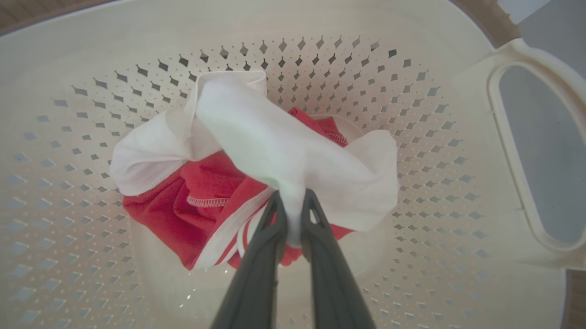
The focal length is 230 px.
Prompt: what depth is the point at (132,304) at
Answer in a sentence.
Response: The point at (132,304) is at a depth of 0.205 m.

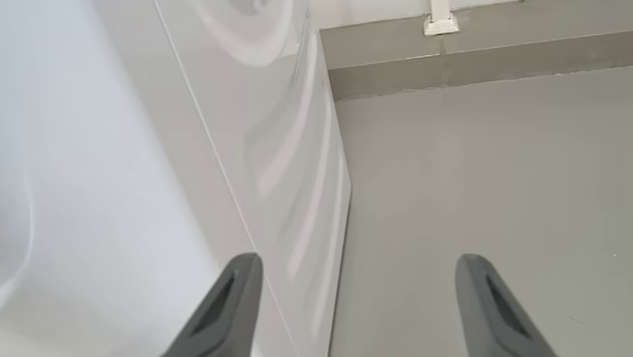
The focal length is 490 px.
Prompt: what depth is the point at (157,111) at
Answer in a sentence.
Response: The point at (157,111) is at a depth of 0.249 m.

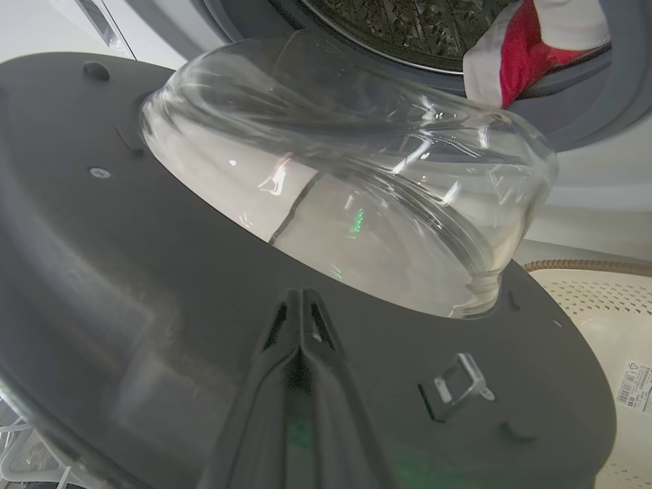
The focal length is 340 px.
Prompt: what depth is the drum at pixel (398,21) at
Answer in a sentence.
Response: The drum at pixel (398,21) is at a depth of 0.394 m.

